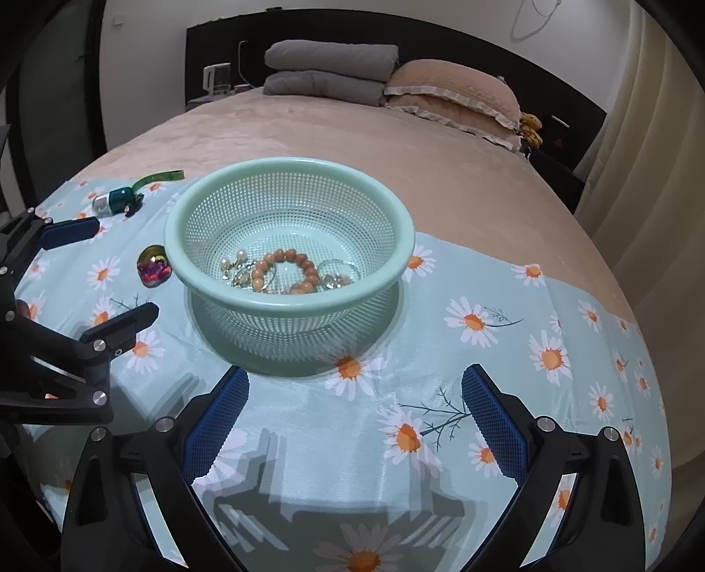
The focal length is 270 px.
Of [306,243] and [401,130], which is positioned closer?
[306,243]

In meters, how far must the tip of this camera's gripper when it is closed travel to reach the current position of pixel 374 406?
0.08

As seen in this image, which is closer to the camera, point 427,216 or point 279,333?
point 279,333

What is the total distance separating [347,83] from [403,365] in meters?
1.28

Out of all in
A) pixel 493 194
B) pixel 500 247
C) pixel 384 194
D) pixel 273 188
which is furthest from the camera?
pixel 493 194

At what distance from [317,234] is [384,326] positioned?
13.8 centimetres

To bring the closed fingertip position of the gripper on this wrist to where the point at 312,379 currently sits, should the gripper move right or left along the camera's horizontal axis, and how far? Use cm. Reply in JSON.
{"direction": "left", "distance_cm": 3.1}

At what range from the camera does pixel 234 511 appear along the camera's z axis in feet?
0.39

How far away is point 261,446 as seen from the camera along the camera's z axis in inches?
6.19

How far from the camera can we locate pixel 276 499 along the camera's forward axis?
133 mm

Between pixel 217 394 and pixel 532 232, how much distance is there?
0.54 meters

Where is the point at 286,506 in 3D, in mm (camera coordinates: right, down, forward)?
(-42, 138, 131)

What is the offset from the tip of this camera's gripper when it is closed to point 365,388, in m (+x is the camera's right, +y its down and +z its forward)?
(0.010, 0.038, 0.071)

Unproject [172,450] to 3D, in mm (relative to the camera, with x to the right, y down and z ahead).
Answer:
(-52, 46, 56)

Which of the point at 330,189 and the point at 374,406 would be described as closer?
the point at 374,406

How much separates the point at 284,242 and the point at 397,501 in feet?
0.88

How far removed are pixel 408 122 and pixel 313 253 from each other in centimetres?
86.6

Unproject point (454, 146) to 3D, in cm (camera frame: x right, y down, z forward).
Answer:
(32.8, -46.3, 72.5)

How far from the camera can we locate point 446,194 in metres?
0.44

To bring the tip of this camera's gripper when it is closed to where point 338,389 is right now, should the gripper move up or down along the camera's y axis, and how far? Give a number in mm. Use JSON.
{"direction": "down", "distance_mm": 37}

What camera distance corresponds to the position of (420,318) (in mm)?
247

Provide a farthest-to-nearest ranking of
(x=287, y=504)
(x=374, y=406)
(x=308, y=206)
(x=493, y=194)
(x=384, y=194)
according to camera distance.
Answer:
(x=493, y=194) → (x=308, y=206) → (x=384, y=194) → (x=374, y=406) → (x=287, y=504)

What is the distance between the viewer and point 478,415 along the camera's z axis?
0.09m

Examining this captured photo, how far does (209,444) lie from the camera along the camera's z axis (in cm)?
7.0

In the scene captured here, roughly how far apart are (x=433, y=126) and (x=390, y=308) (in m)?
0.99

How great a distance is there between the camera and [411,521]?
13.2 cm

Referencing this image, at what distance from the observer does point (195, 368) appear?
0.606ft
